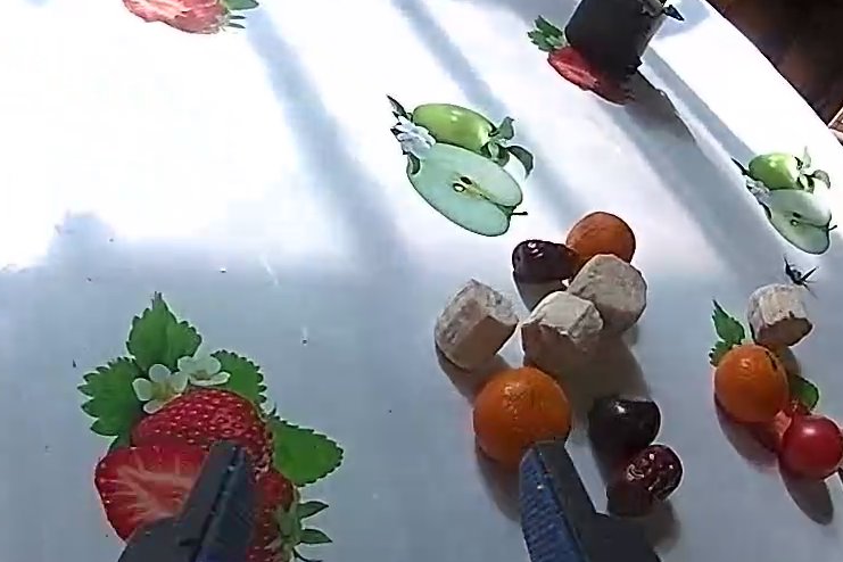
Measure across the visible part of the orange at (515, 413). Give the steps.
Actual size ≈ 3.3 cm
Endpoints: (476, 437), (561, 387)
Apparent size = √((561 − 476)² + (437 − 387)²) = 99 px
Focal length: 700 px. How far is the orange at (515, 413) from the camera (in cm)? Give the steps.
Distance = focal length × actual size / apparent size = 700 × 3.3 / 99 = 23.3 cm
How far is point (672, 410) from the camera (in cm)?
27.5
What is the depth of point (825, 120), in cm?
234.1
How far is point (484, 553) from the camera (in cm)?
20.7
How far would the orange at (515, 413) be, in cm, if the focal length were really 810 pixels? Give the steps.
Distance = focal length × actual size / apparent size = 810 × 3.3 / 99 = 27.0 cm
